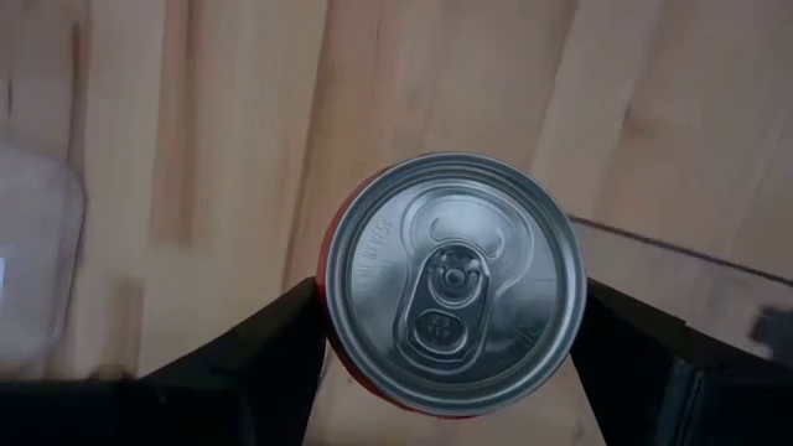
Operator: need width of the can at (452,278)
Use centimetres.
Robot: 5.6
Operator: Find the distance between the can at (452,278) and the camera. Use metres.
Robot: 0.086
